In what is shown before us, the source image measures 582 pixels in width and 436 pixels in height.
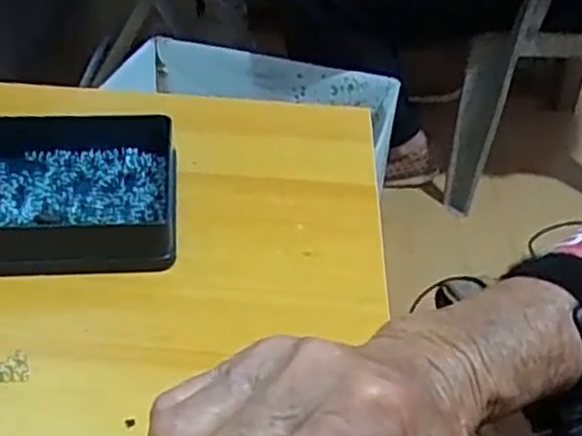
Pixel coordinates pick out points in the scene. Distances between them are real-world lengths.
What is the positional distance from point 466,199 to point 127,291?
37.68 inches

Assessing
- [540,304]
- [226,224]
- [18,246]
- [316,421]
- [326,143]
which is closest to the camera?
[316,421]

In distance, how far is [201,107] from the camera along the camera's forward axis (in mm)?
516

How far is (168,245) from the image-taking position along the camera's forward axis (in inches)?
15.15

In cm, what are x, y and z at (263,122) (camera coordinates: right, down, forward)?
(-2.0, -6.8, 51.4)

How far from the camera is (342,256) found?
0.408 m

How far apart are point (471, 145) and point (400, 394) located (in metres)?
1.010

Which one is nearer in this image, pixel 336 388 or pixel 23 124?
pixel 336 388

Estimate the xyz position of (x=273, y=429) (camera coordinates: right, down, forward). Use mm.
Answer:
(-5, 63, 216)

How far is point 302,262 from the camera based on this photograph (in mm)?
402

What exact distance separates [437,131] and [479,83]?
0.301 m

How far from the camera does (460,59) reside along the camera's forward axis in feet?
4.731

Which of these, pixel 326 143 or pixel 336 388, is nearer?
pixel 336 388

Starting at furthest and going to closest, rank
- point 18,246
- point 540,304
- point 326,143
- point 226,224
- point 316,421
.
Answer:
point 326,143
point 226,224
point 18,246
point 540,304
point 316,421

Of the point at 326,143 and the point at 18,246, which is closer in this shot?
the point at 18,246

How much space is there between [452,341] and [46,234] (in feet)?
0.685

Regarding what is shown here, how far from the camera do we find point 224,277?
0.392 m

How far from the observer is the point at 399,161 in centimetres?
127.0

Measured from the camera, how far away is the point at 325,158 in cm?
48.1

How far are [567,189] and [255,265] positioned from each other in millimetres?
1115

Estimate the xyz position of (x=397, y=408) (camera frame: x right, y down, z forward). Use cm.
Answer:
(3.1, 5.7, 21.5)

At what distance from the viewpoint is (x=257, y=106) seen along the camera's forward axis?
531 mm

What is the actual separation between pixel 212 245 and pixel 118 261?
55 millimetres
